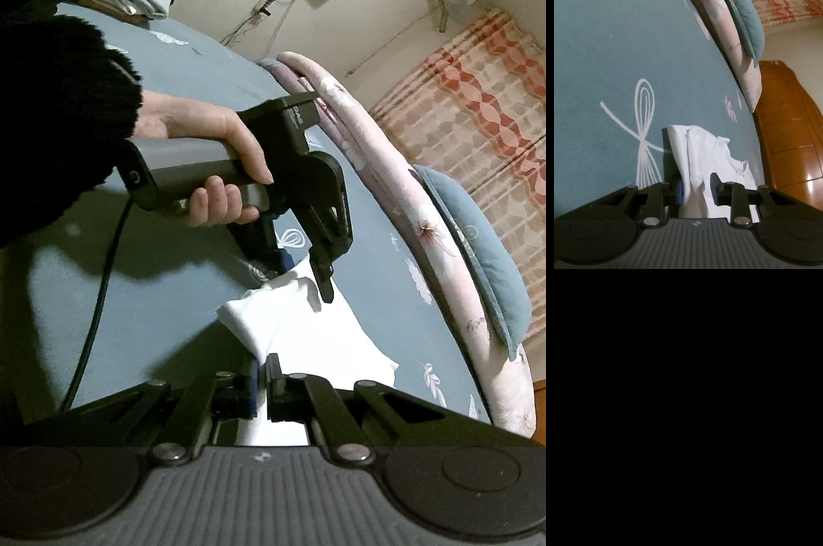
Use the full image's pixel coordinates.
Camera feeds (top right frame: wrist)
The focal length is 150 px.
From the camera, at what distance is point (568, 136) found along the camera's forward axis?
0.221ft

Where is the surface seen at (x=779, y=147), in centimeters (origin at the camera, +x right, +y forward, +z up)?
(66.8, 99.0, -9.3)

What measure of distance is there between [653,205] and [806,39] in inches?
102.72

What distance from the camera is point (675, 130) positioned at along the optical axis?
143 mm

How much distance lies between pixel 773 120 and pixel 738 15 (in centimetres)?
85.2

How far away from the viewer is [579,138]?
0.074m

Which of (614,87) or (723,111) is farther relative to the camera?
(723,111)

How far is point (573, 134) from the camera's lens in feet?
0.231

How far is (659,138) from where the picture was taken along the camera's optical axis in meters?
0.138

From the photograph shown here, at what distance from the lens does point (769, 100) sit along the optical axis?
3.986ft

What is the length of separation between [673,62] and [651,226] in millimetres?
208

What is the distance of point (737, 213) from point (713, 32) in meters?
0.802

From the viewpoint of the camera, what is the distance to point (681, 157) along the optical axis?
0.445 ft

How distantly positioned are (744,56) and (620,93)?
83.1 centimetres

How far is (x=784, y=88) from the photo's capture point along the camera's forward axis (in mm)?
1231

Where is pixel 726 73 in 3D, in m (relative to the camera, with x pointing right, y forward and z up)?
(0.163, 0.623, 0.267)

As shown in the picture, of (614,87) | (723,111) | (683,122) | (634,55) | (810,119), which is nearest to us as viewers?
(614,87)

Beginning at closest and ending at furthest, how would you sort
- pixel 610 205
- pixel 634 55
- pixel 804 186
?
1. pixel 610 205
2. pixel 634 55
3. pixel 804 186

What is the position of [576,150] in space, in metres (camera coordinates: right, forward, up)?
(-0.063, 0.070, -0.008)

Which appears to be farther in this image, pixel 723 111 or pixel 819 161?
pixel 819 161

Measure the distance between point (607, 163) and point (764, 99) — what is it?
1408mm

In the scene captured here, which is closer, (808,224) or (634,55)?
(808,224)

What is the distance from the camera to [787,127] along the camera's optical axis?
1.033 meters
